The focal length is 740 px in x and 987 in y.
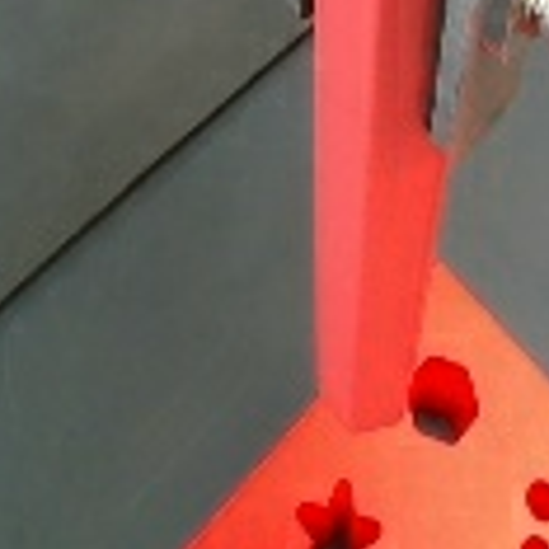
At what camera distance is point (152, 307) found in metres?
0.439

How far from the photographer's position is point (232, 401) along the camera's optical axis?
41.3 cm

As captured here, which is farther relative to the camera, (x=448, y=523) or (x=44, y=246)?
(x=44, y=246)

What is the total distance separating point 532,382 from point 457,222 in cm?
11.7

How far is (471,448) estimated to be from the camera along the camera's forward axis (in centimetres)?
34.3

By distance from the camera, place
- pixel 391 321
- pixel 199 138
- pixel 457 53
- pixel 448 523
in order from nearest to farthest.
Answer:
1. pixel 457 53
2. pixel 391 321
3. pixel 448 523
4. pixel 199 138

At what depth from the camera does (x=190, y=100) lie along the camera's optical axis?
47.7 cm

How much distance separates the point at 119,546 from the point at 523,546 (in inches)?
7.73

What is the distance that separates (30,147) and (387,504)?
0.814ft

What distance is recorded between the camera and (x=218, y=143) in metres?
0.486

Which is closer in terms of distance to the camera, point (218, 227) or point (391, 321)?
point (391, 321)

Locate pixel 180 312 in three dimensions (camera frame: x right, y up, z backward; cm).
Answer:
(-5.3, -1.5, -43.6)

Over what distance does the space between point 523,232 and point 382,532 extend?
18.7 cm

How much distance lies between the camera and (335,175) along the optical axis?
0.171m

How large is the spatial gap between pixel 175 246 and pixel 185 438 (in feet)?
0.307

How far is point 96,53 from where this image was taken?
439 millimetres

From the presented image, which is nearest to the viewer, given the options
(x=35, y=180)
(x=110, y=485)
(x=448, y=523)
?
(x=448, y=523)

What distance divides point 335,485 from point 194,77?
231mm

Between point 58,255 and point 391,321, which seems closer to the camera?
point 391,321

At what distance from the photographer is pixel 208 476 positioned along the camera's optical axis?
0.397 m

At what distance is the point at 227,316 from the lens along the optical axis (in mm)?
434

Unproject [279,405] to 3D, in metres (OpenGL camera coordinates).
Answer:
(0.004, -0.053, -0.411)

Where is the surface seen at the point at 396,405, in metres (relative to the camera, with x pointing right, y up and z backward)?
(0.041, -0.032, -0.243)
